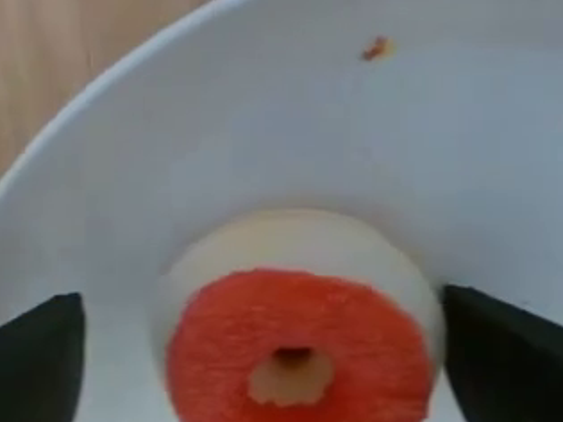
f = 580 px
From the camera, how far is the surface at (249, 328) (centimeters)?
=> 9.0 cm
Where along the depth axis is the surface at (413, 75), counting from the camera (centimeters)?
=> 9.5 cm
I'd like the distance from the camera to the round white plate seen at (558, 90). Measure in centimeters.
=> 9.8 cm
What's the depth to the small red-iced toy donut seen at (299, 376) (centimeters)?
=> 9.7 cm
How far from the camera would you say the surface at (193, 286) is (centimeters)?
=> 9.5 cm
Estimate how far from the lens the surface at (104, 81) is. Measure in centimeters.
=> 8.6 cm
